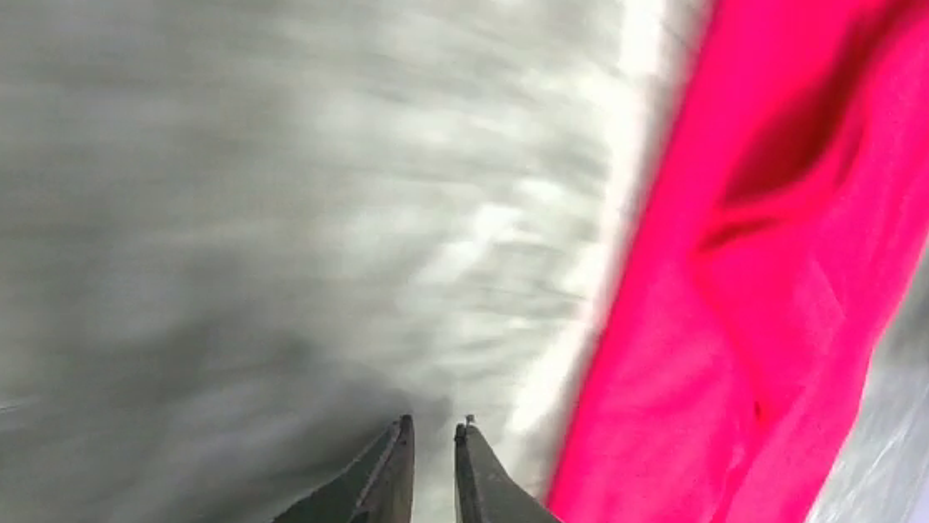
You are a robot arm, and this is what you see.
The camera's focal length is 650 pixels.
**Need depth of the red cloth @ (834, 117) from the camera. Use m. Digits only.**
0.22

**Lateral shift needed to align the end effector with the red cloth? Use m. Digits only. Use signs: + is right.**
+0.13

